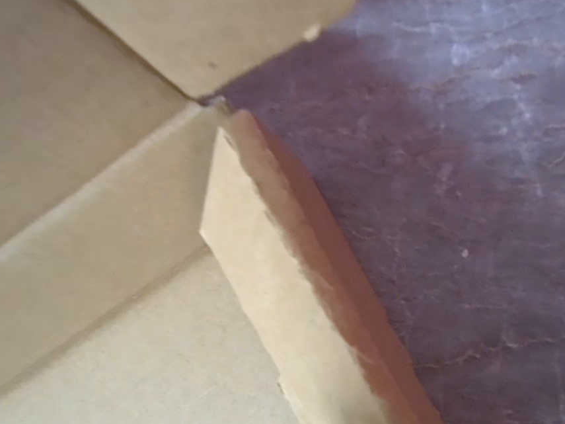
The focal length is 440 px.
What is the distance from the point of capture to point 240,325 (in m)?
0.157

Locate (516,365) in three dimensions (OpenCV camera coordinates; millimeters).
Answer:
(72, 44, 122)

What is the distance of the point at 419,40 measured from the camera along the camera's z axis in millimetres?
153

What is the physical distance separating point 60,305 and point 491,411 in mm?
135

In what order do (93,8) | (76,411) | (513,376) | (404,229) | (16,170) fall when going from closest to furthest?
(93,8) < (16,170) < (513,376) < (404,229) < (76,411)

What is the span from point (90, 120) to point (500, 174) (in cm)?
11.1

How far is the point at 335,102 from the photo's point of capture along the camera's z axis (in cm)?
16.1

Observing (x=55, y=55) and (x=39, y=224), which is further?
(x=39, y=224)

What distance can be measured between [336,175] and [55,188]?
8.0 cm

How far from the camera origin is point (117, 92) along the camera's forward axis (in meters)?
0.091

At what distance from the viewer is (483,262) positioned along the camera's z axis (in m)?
0.132

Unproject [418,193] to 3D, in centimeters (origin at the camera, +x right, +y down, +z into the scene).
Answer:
(4.6, -0.6, 14.4)

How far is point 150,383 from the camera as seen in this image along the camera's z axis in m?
0.164

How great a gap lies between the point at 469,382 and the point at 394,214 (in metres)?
0.057

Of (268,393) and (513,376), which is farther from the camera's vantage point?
(268,393)

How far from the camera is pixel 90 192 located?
114 mm

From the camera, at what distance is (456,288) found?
134 mm
